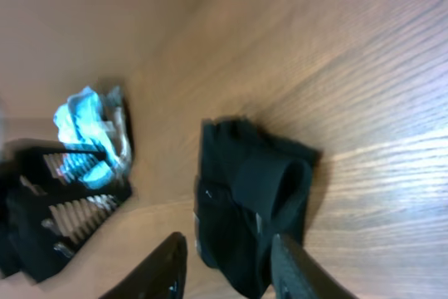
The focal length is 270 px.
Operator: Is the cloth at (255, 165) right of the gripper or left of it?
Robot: right
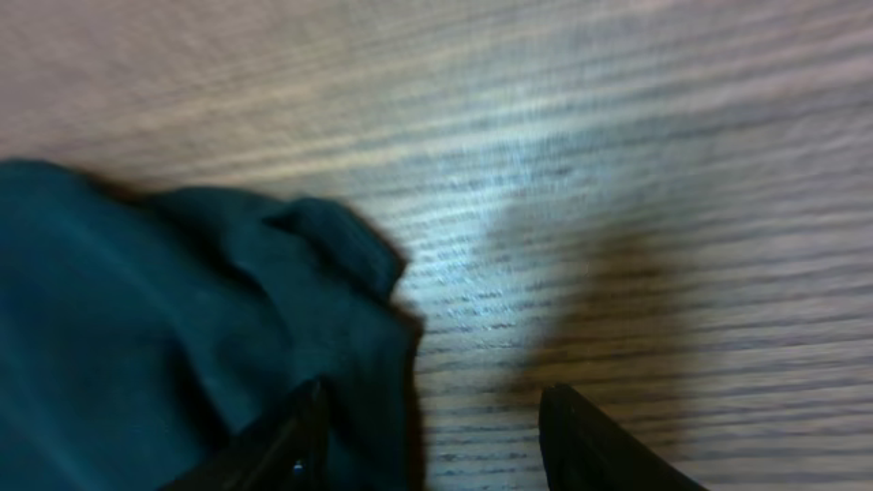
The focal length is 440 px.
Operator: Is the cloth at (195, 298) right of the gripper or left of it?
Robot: left
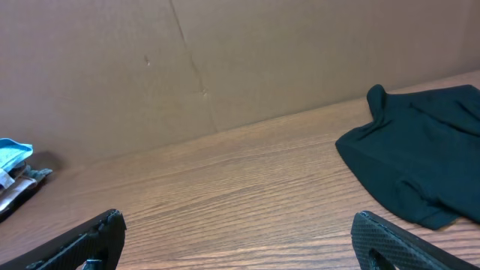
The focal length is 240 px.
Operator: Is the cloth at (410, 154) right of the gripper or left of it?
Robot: right
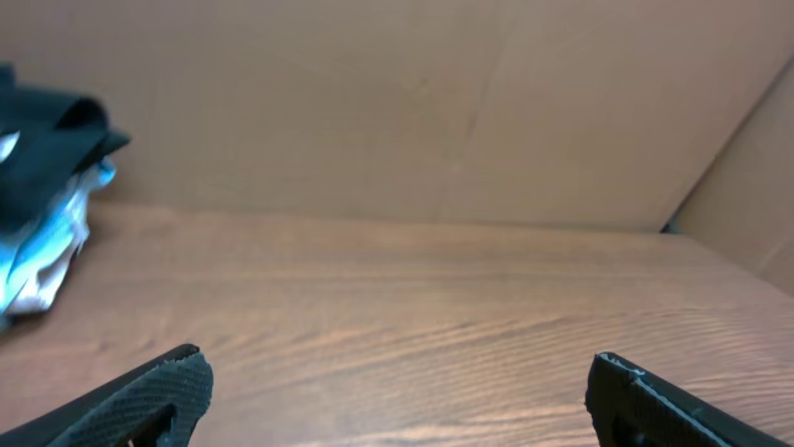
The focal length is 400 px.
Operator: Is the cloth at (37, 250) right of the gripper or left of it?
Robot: left
